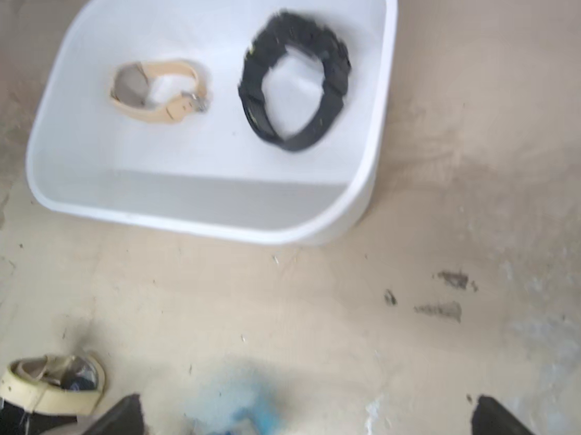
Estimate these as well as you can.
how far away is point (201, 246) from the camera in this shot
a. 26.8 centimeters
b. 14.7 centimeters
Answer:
a.
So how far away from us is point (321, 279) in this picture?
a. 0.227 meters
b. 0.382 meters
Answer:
a.
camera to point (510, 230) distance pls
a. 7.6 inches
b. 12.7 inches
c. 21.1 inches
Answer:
a.
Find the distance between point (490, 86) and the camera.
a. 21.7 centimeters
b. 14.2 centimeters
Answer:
a.
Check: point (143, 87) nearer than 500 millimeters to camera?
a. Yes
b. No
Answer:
a.
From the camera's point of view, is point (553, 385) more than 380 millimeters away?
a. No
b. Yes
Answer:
a.
